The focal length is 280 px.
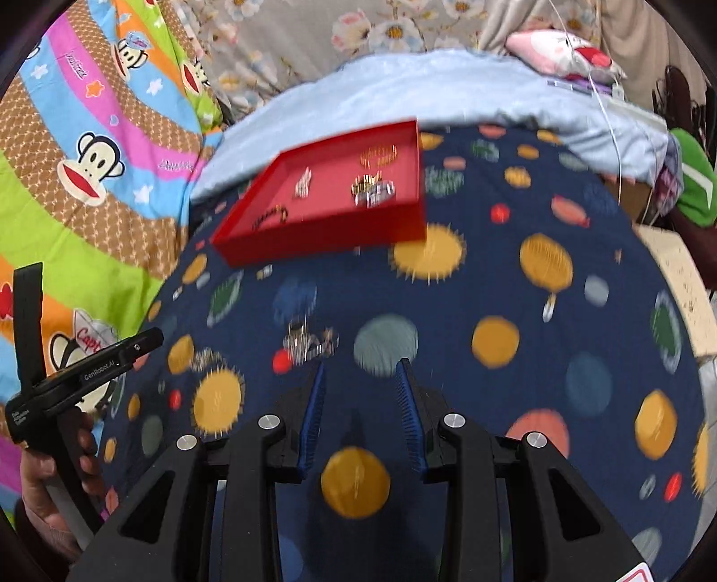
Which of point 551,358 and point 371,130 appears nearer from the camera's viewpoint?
point 551,358

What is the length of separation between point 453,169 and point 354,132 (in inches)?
6.90

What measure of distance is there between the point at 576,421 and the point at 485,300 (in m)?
0.113

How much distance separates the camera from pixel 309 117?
1.858 feet

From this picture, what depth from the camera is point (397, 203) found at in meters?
0.216

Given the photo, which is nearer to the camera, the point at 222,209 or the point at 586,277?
the point at 586,277

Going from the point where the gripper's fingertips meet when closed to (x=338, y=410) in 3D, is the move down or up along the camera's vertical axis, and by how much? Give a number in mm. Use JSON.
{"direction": "down", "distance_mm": 40}

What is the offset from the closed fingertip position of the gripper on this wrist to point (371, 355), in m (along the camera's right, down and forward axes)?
(0.007, 0.003, 0.071)

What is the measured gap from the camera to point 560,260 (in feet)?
0.628

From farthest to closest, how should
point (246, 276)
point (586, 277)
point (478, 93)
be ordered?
point (478, 93) → point (246, 276) → point (586, 277)

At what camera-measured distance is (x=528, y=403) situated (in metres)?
0.143

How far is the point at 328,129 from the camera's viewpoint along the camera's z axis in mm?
456

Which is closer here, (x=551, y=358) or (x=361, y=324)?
(x=551, y=358)

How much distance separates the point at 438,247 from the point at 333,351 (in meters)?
0.129

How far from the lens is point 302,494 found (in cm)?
15.1

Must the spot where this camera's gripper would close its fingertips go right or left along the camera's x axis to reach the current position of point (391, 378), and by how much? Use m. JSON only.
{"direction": "right", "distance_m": 0.020}

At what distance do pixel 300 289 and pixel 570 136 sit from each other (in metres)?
0.524

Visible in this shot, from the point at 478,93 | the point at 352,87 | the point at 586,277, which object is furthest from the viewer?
the point at 352,87

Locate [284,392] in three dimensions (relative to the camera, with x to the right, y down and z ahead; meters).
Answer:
(-0.059, 0.071, 0.204)

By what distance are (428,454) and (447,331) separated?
0.136m

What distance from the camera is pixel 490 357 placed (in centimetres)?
17.0

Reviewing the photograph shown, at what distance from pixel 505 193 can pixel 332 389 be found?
10.42 inches

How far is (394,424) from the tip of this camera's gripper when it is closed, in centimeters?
6.0

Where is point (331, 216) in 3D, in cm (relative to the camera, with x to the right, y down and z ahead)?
(-2.5, -7.5, 23.6)

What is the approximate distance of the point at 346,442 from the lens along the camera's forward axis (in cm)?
16.7

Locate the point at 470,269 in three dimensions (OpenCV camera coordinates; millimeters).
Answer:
(91, -26, 216)

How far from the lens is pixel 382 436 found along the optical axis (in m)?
0.163
